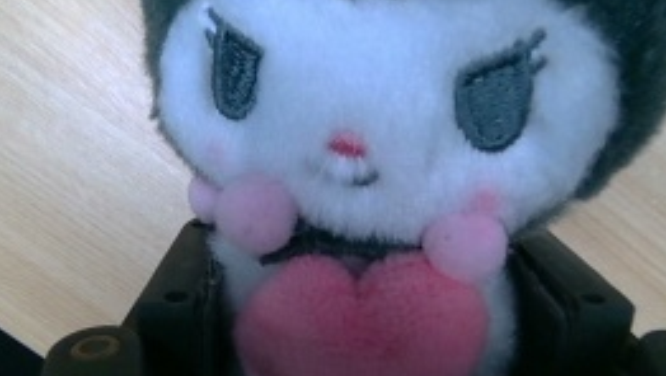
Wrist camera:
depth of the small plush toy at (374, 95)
Roughly 7.1 centimeters
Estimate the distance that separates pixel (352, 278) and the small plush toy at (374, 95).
Roughly 2.5 centimeters
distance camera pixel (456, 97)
Roughly 7.1 centimeters
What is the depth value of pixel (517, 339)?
Roughly 8.3 centimeters
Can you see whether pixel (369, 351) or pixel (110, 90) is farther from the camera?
Pixel (110, 90)
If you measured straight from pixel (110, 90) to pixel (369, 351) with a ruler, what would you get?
Roughly 13.6 centimeters
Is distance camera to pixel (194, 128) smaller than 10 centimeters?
Yes
